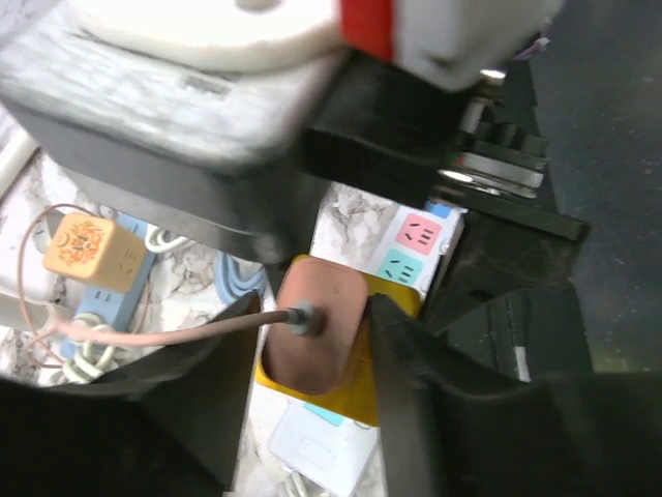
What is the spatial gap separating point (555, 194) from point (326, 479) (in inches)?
13.64

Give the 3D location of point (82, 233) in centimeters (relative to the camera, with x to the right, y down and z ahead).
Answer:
(-22.4, -1.8, 35.8)

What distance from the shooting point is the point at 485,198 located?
9.1 cm

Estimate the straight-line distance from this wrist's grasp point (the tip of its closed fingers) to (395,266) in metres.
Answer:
0.232

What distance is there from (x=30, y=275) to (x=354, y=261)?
366 mm

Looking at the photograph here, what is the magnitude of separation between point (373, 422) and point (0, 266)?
1.650ft

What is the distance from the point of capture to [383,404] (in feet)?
0.369

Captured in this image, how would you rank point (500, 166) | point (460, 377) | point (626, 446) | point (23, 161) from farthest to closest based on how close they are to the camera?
point (23, 161), point (500, 166), point (460, 377), point (626, 446)

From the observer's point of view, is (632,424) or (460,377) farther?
(460,377)

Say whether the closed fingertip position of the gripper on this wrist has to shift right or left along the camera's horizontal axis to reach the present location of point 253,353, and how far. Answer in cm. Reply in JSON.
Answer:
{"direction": "left", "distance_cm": 2.1}

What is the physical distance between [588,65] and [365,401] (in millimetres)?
495

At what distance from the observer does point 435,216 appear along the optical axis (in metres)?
0.387

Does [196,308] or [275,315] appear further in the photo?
[196,308]

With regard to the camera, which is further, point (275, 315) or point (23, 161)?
point (23, 161)

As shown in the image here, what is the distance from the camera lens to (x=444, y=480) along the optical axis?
0.216 feet

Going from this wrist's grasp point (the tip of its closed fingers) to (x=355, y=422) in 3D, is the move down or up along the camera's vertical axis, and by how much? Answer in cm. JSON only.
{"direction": "down", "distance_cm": 11.7}

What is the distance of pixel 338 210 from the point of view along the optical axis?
1.428ft

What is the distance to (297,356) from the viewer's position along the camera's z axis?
0.410ft

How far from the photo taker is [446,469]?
0.064 m

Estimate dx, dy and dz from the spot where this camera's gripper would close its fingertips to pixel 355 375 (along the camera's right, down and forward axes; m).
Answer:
(0.014, 0.027, 0.003)

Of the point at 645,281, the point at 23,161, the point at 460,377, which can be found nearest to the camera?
the point at 460,377

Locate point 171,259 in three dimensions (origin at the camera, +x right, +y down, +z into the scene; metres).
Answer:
(-0.177, 0.006, 0.438)

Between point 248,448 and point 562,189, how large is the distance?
15.61 inches

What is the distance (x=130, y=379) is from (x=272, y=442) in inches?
11.22

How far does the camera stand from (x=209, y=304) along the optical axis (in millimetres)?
415

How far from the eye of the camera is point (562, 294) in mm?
377

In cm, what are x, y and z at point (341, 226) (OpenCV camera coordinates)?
(0.8, -2.9, 42.9)
